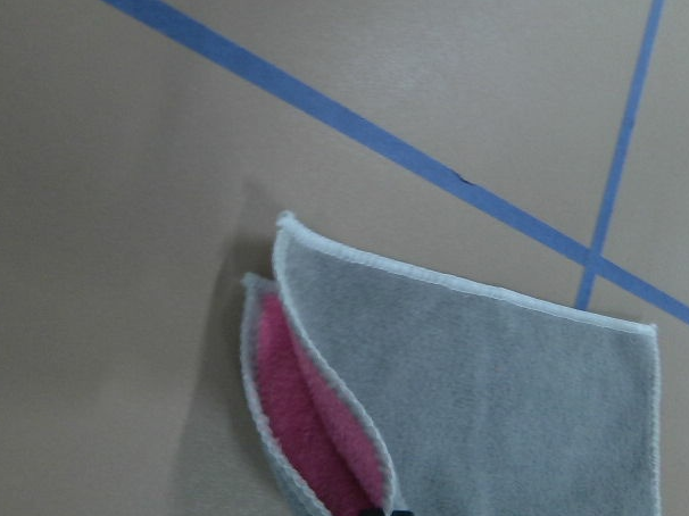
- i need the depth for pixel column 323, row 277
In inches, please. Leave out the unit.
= 8.3
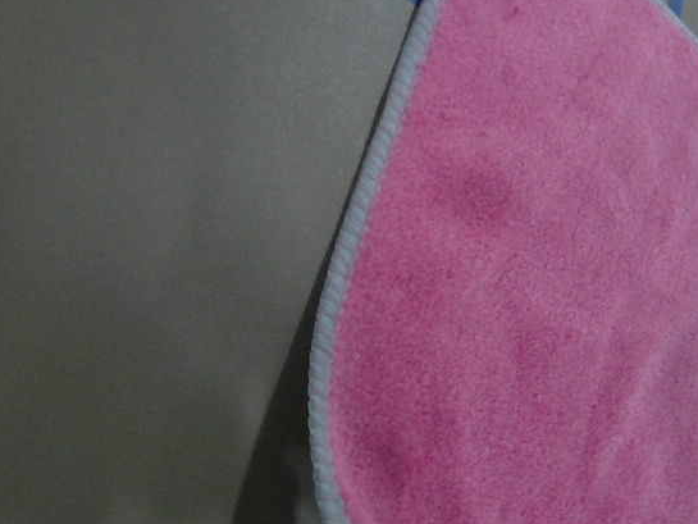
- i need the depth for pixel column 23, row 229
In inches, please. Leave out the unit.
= 5.2
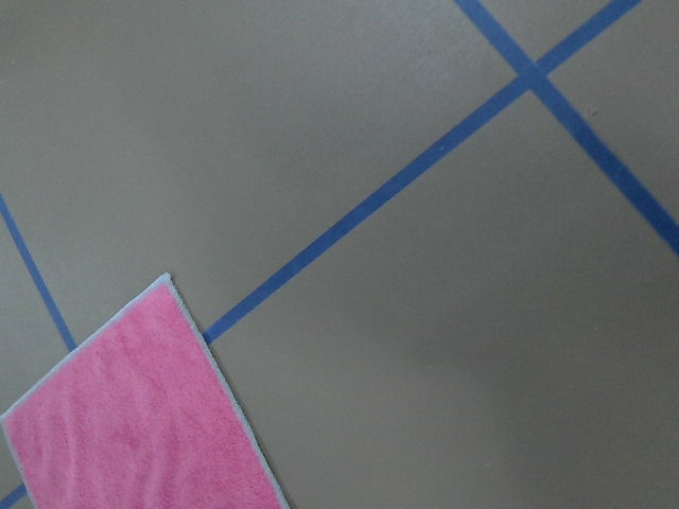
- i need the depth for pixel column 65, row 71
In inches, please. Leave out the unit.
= 16.8
